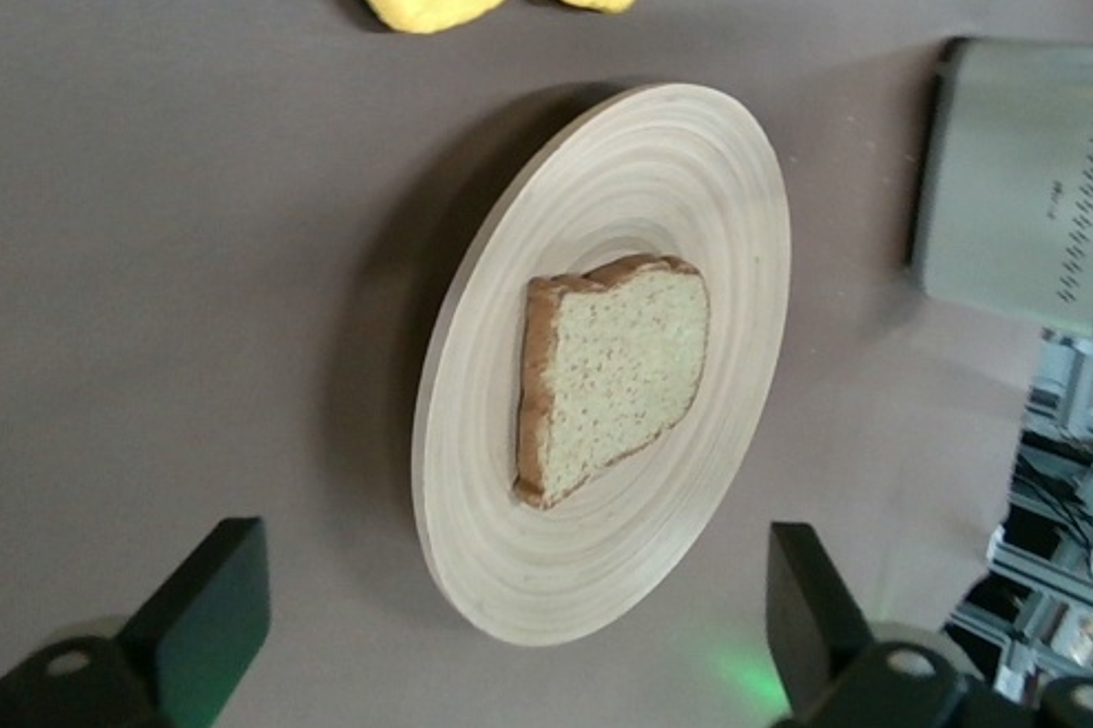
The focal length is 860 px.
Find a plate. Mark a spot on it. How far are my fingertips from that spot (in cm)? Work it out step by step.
Where the fingertips would meet: at (517, 572), depth ~ 16.4 cm
Plate: at (664, 171), depth ~ 45.4 cm
Ahead = object depth - fingertip depth = 45.4 - 16.4 = 29.0 cm
Right of the fingertips ~ 6.0 cm
Down from the fingertips ~ -10.3 cm
Distance = sqrt(ahead**2 + right**2 + down**2) = sqrt(29.0**2 + 6.0**2 + (-10.3)**2) = 31.4 cm
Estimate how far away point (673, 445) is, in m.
0.527
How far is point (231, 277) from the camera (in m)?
0.311
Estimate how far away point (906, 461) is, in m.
0.986
